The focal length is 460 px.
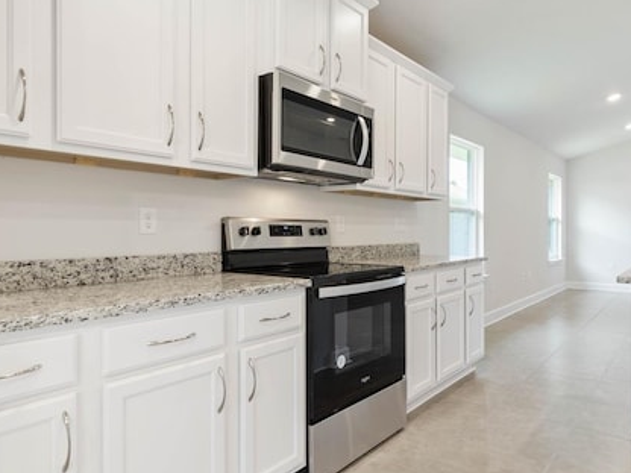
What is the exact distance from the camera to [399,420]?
97.5 inches

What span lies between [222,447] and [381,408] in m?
0.97

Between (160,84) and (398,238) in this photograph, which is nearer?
(160,84)

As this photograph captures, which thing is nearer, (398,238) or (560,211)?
(398,238)

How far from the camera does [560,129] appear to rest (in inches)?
244

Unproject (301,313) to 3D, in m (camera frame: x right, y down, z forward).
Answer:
(-0.05, 0.32, 1.93)

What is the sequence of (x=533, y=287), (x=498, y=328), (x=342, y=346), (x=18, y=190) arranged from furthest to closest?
(x=533, y=287)
(x=498, y=328)
(x=342, y=346)
(x=18, y=190)

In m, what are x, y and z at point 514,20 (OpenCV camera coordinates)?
(1.44, -1.56, 3.20)

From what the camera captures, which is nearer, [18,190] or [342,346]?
[18,190]

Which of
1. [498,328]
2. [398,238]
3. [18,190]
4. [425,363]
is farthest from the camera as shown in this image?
[498,328]

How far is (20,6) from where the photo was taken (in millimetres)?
1445

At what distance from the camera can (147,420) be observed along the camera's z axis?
4.74 feet

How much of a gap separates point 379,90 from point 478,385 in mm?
2179

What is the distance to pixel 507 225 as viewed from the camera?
5.82 m

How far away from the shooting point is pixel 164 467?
1.48 metres

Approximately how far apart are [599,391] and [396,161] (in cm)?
213

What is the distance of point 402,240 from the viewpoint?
12.4ft

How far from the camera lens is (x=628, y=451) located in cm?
219

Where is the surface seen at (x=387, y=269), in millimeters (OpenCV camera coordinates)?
(378, 168, 2326)

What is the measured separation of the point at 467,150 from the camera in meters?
5.07

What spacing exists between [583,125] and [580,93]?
151cm

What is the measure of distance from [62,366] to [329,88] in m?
1.78

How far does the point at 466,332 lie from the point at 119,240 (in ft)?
7.76
